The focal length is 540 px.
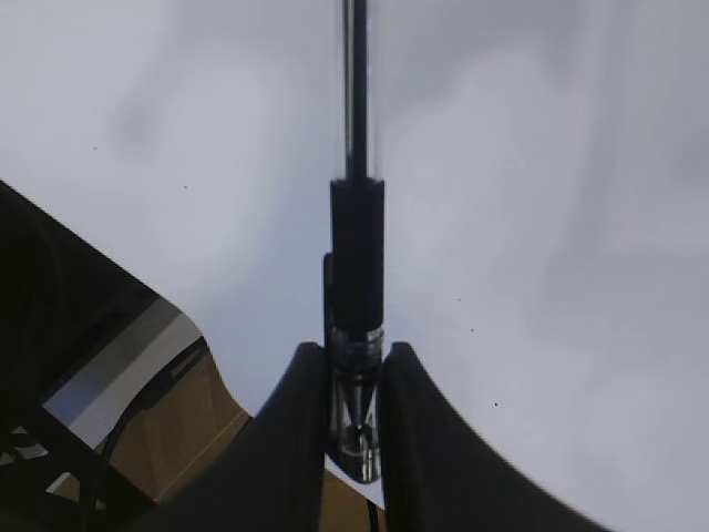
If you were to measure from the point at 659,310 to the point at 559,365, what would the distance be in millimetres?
53

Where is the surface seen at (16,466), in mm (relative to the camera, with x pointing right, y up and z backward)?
(-232, -151, -373)

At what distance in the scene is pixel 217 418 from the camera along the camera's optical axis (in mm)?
1149

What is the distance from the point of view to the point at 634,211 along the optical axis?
24.6 cm

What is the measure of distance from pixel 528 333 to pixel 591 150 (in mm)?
90

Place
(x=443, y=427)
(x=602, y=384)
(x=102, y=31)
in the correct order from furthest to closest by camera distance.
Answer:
(x=602, y=384) > (x=102, y=31) > (x=443, y=427)

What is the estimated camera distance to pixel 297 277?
0.254m

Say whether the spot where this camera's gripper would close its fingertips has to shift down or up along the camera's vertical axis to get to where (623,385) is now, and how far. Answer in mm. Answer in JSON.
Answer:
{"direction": "down", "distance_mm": 45}

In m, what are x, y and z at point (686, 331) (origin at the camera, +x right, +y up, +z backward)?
(0.159, -0.042, -0.265)

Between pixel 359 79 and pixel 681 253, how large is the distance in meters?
0.219

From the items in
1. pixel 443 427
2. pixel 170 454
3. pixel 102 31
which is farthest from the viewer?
pixel 170 454

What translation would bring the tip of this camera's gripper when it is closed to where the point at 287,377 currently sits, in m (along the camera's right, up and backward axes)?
(-0.011, 0.001, 0.022)

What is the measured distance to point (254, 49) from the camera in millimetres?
222

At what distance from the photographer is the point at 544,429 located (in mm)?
282

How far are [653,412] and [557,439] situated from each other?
0.049 meters

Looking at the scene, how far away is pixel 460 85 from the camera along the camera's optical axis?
22.8 cm

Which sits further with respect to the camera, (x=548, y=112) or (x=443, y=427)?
(x=548, y=112)

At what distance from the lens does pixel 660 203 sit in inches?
9.65

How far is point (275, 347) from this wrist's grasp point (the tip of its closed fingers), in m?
0.152

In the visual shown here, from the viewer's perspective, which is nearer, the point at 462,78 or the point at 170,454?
the point at 462,78

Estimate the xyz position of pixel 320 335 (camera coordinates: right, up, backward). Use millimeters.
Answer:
(-18, -44, -264)

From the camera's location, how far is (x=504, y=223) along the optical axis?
0.247 metres

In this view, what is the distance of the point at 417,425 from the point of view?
83 millimetres

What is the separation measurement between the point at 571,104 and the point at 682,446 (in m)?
0.190

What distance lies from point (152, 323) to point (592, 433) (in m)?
0.574

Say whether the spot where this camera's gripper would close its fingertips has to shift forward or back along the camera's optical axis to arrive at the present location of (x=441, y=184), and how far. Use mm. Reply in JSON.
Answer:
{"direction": "forward", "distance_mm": 120}

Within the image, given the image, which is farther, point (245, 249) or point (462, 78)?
point (245, 249)
